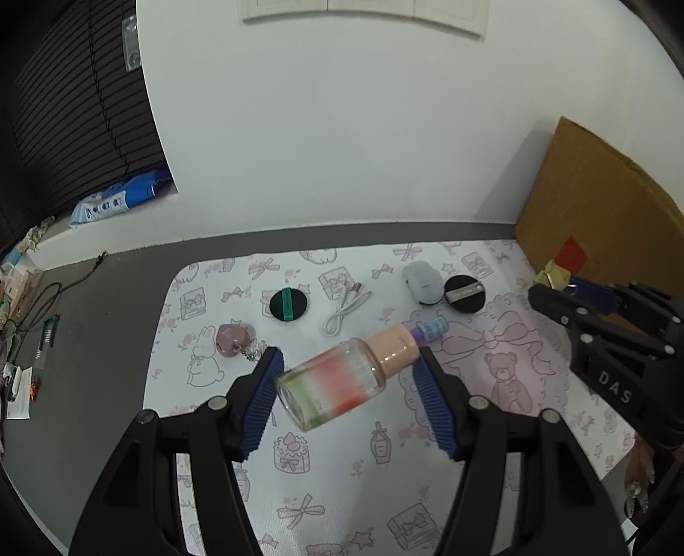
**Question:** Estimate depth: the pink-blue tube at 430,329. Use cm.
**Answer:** 25.2 centimetres

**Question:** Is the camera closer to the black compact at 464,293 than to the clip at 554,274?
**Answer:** no

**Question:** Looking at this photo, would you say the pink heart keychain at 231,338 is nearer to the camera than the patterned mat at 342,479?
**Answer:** no

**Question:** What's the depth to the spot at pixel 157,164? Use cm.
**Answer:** 28.2 centimetres

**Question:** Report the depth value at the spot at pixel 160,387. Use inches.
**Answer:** 8.6 inches

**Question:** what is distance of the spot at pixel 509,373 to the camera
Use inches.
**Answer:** 9.3 inches

